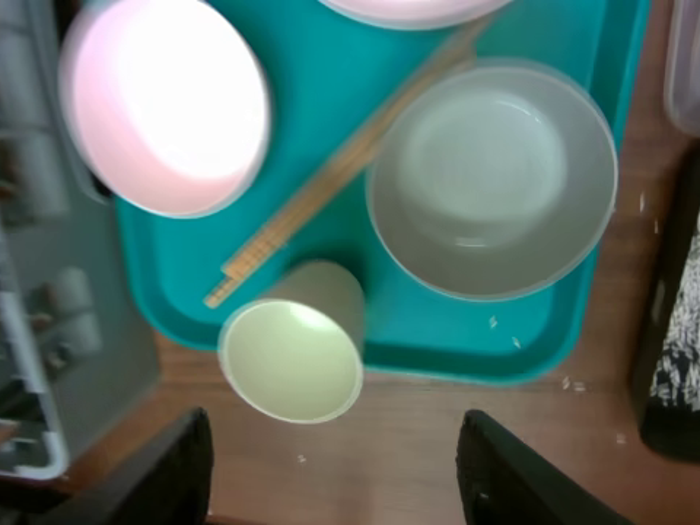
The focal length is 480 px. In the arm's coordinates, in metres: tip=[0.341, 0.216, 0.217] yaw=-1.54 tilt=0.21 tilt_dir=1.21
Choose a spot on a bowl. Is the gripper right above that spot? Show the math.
Bowl: pixel (490, 187)
Where the gripper would land: (398, 210)
Error right in the picture ~ 0.051 m
Error up in the picture ~ 0.011 m
Picture right, in the arm's axes = (cos(yaw), sin(yaw)) = (cos(-1.54), sin(-1.54)) = (0.031, -1.000)
Picture up, in the arm's axes = (-sin(yaw), cos(yaw)) = (1.000, 0.031)
Move = error right * picture right + error up * picture up = 0.051 * (0.031, -1.000) + 0.011 * (1.000, 0.031) = (0.013, -0.051) m
Goal = tip + move = (0.341, 0.216) + (0.013, -0.051) = (0.354, 0.165) m
Length of the move = sqrt(0.013**2 + (-0.051)**2) = 0.053 m
Lined up (within 0.02 m)? 0.053 >= 0.02, so no
